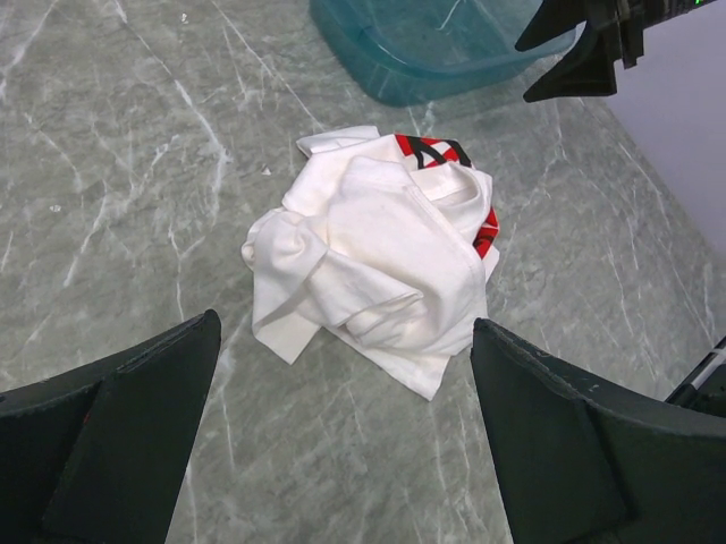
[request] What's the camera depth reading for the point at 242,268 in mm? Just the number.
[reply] 384
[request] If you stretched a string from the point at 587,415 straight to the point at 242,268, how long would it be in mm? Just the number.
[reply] 342
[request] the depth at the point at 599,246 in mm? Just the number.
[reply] 574
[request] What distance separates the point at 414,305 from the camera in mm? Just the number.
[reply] 357
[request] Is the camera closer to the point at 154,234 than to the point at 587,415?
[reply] No
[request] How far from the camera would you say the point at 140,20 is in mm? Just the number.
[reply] 444
